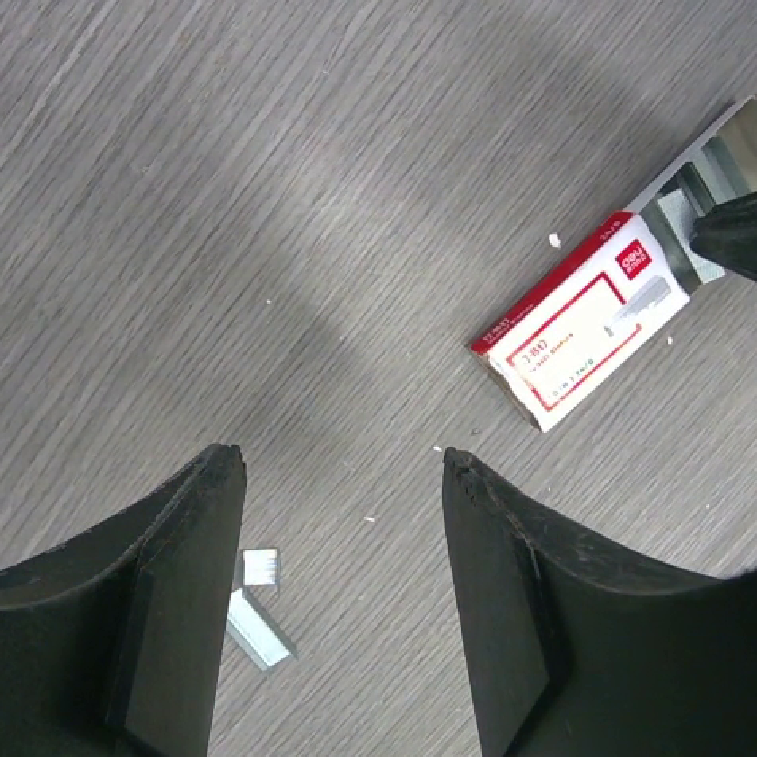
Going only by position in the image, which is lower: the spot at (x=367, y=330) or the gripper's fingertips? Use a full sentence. In the image, the gripper's fingertips appear lower than the spot at (x=367, y=330).
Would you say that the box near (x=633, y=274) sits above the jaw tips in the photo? Yes.
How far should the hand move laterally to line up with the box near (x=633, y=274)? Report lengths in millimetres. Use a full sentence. Measured left/right from the fingertips, the box sits 94 mm to the right.
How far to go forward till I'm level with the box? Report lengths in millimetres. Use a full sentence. Measured along the approach axis, the fingertips are short of the box by 74 mm.
